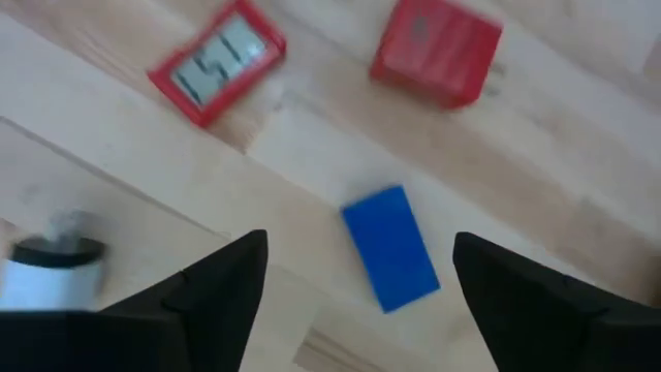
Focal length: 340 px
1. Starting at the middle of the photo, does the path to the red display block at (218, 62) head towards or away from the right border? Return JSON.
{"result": "away from"}
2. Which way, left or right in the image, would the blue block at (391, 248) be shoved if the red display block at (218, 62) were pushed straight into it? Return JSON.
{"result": "right"}
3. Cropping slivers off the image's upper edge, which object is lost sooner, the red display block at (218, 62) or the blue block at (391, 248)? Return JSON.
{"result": "the red display block"}
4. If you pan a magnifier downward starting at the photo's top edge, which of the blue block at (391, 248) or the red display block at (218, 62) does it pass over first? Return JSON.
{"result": "the red display block"}
